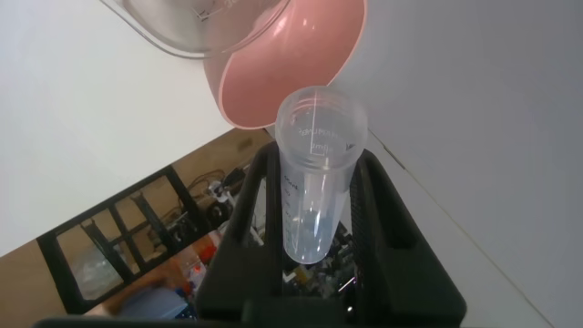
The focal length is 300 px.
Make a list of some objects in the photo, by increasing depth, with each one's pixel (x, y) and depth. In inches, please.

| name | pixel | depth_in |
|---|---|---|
| pink cup | [311, 42] | 11.8 |
| black metal frame | [69, 294] | 27.9 |

